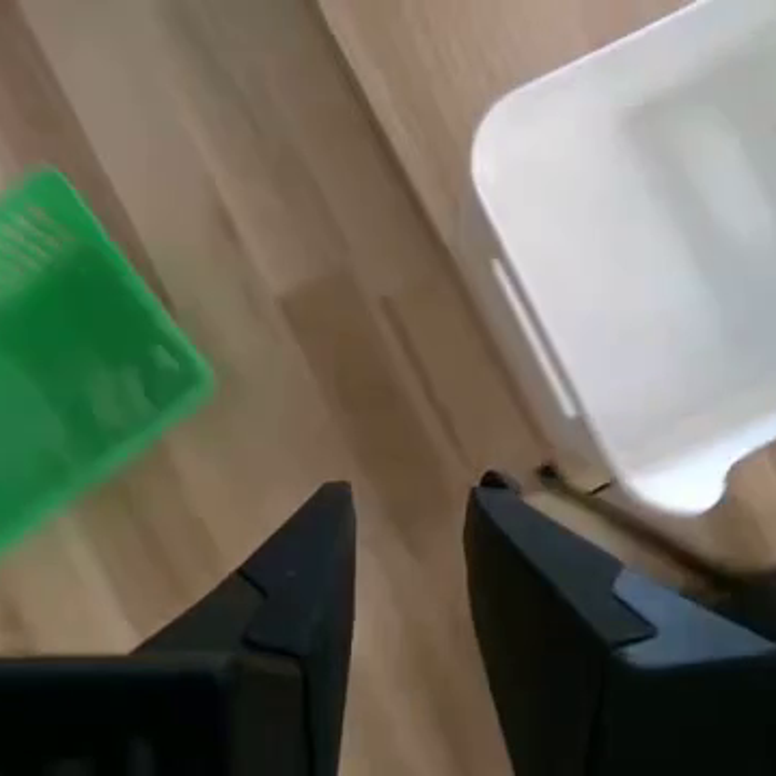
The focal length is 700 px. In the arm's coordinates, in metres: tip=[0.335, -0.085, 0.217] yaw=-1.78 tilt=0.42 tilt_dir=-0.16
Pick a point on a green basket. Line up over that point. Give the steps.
Green basket: pixel (5, 373)
Going straight down, the gripper lands at: (382, 456)
Gap right in the picture ~ -0.179 m
Gap up in the picture ~ 0.039 m
Picture right, in the arm's axes = (cos(yaw), sin(yaw)) = (cos(-1.78), sin(-1.78)) = (-0.208, -0.978)
Picture up, in the arm's axes = (-sin(yaw), cos(yaw)) = (0.978, -0.208)
Move = gap right * picture right + gap up * picture up = -0.179 * (-0.208, -0.978) + 0.039 * (0.978, -0.208) = (0.075, 0.167) m
Goal = tip + move = (0.335, -0.085) + (0.075, 0.167) = (0.410, 0.082) m
Distance to move = sqrt(0.075**2 + 0.167**2) = 0.183 m
Lined up before the move (within 0.02 m)? 0.183 >= 0.02, so no
